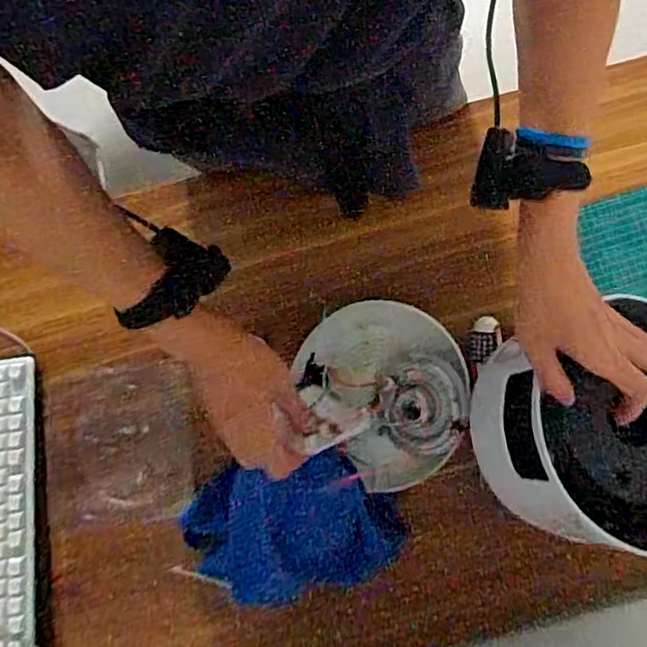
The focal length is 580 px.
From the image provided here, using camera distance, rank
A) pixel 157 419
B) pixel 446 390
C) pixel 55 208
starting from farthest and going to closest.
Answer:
pixel 157 419 → pixel 446 390 → pixel 55 208

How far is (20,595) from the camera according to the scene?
0.797m

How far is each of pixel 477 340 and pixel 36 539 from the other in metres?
0.556

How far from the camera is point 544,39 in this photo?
38.8cm

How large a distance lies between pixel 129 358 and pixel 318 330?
0.254 m

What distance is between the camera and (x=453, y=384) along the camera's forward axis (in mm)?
662

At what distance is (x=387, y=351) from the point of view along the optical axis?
694 millimetres

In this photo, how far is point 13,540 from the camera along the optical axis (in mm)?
797

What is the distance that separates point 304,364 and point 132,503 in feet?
0.831

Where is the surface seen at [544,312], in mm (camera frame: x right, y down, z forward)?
(179, -10, 450)

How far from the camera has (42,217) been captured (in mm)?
429

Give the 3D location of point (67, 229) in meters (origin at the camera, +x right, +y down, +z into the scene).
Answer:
(-0.175, -0.072, 0.439)

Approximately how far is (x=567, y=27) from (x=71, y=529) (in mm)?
782

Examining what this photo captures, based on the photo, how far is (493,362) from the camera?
2.171 ft

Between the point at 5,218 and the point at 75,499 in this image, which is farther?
the point at 75,499

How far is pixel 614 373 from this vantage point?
44.6 centimetres

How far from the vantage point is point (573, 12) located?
14.47 inches

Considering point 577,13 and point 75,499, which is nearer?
point 577,13

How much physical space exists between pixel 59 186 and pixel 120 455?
43.4 centimetres

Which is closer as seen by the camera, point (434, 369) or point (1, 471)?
point (434, 369)

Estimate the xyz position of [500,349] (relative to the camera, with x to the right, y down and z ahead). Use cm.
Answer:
(20.6, 2.6, 66.2)

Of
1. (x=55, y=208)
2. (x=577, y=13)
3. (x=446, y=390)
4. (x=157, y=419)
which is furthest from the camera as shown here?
(x=157, y=419)

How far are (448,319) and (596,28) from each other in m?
0.383
